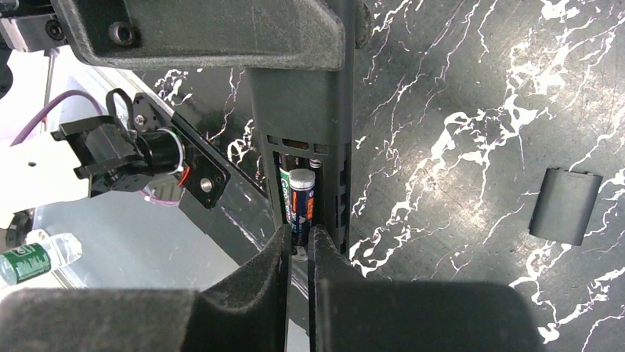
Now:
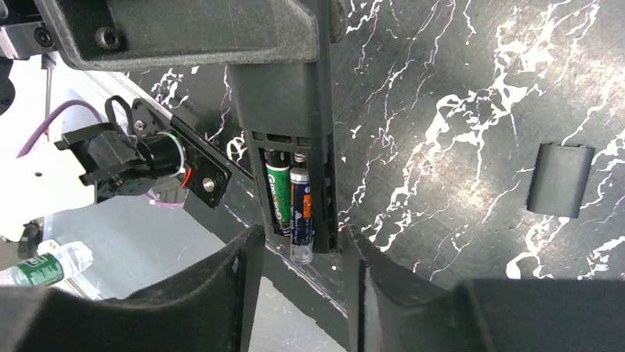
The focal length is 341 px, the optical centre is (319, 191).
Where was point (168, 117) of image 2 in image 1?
[170, 114]
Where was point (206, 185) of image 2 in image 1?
[203, 185]
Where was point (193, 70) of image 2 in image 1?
[199, 69]
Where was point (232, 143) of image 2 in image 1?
[233, 145]
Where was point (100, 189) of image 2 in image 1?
[95, 183]
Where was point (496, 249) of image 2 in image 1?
[495, 271]
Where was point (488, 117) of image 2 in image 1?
[496, 137]
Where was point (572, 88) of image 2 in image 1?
[583, 114]
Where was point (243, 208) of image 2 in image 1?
[240, 211]
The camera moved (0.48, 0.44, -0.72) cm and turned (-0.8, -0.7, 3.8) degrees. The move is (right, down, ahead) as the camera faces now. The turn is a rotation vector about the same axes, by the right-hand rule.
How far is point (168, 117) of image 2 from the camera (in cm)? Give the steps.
Same point in image 1: (170, 114)
Lens distortion: small
Corrected for the turn = (170, 114) rotated by (0.8, 0.7, -3.8) degrees = (170, 119)
Disparity in x = 170 − 168 = 2 px, too small to triangulate
Estimated depth ≈ 49.5 cm
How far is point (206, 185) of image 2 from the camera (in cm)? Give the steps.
Same point in image 1: (203, 185)
Lens distortion: small
Corrected for the turn = (203, 185) rotated by (0.8, 0.7, -3.8) degrees = (207, 188)
Disparity in y = 188 − 185 = 3 px, too small to triangulate
Estimated depth ≈ 48.9 cm
